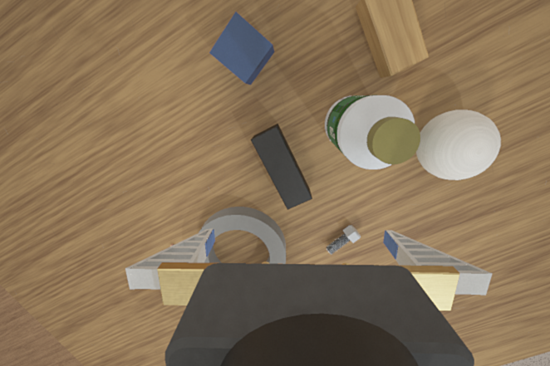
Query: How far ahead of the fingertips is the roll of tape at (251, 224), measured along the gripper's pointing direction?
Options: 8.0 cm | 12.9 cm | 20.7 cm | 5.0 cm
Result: 12.9 cm
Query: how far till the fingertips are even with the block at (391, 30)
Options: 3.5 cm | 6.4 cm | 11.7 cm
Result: 11.7 cm
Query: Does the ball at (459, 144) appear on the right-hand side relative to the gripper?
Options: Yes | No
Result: Yes
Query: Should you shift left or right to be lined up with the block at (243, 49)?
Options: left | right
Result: left
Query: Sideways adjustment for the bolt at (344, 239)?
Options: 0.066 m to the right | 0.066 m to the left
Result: 0.066 m to the right
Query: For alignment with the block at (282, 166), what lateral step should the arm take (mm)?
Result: 10 mm to the left.
